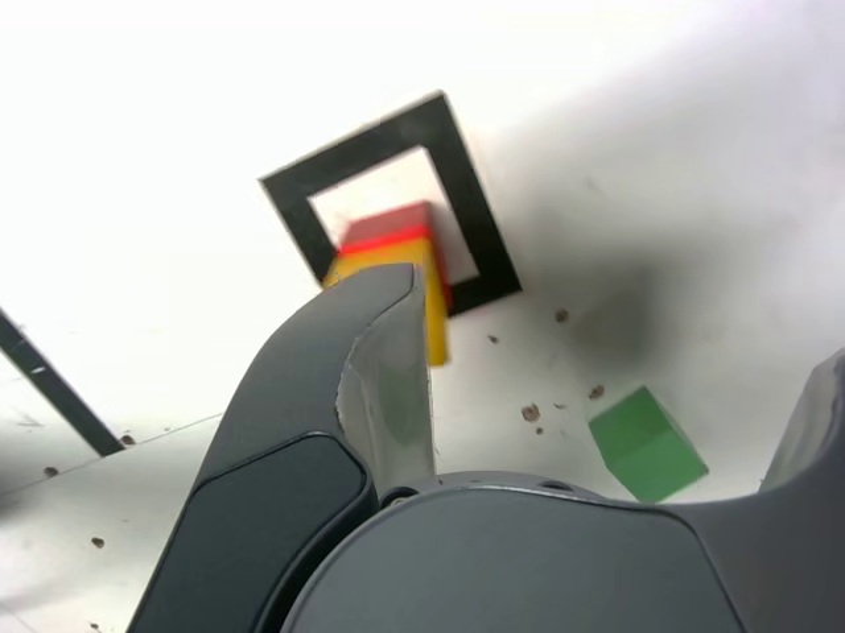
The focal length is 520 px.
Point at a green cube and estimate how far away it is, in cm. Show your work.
Pixel: (643, 447)
Opposite edges: (611, 471), (677, 427)
Size in the image = √((677 − 611)² + (471 − 427)²) = 79 px
True size ≈ 4.1 cm
Depth = focal length × true size / size in the image = 520 × 4.1 / 79 = 27.0 cm
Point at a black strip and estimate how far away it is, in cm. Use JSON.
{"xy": [21, 352], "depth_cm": 29.7}
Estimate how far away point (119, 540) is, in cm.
36.4
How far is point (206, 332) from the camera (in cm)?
28.8
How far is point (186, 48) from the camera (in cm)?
22.4
